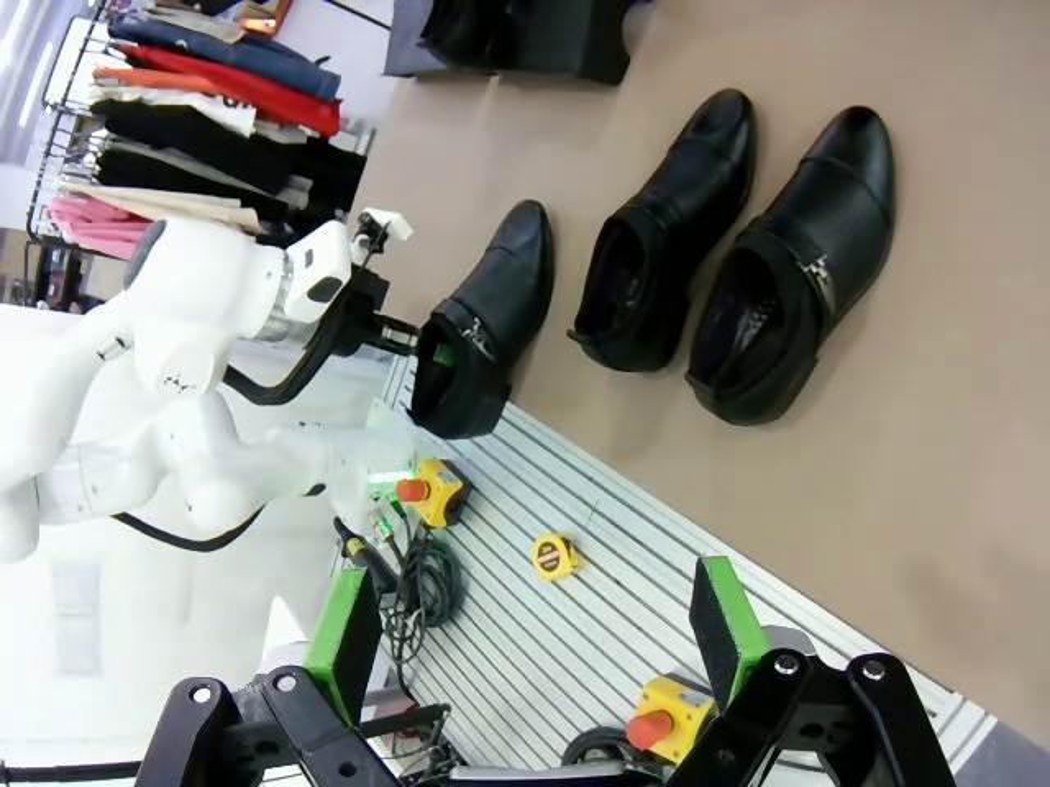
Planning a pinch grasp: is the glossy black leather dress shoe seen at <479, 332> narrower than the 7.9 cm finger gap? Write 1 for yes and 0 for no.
0
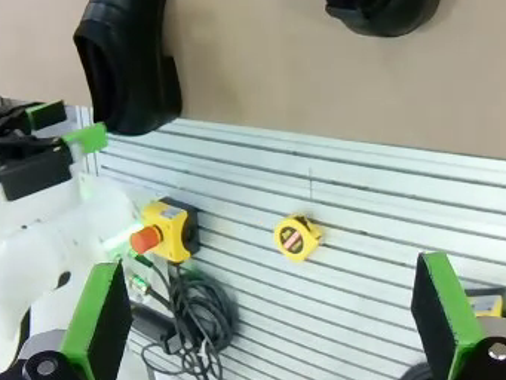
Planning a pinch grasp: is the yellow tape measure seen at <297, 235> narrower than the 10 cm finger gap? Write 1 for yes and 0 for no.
1
